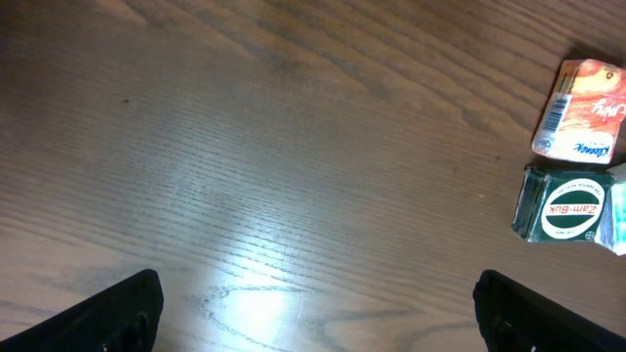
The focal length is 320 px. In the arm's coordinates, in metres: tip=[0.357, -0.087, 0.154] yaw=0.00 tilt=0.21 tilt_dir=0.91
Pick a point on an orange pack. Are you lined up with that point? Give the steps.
Orange pack: pixel (585, 108)
Going straight down, the gripper lands at: (287, 159)
Gap right in the picture ≈ 0.220 m
Gap up in the picture ≈ 0.043 m
Picture right, in the arm's axes = (cos(yaw), sin(yaw)) = (cos(0.00), sin(0.00)) = (1.000, 0.000)
Picture up, in the arm's axes = (-sin(yaw), cos(yaw)) = (0.000, 1.000)
Move = gap right × picture right + gap up × picture up = 0.220 × (1.000, 0.000) + 0.043 × (0.000, 1.000) = (0.220, 0.043) m
Target = tip + move = (0.357, -0.087) + (0.220, 0.043) = (0.577, -0.044) m
Length of the move = √(0.220² + 0.043²) = 0.224 m
Lined up (within 0.02 m)? 0.224 ≥ 0.02, so no
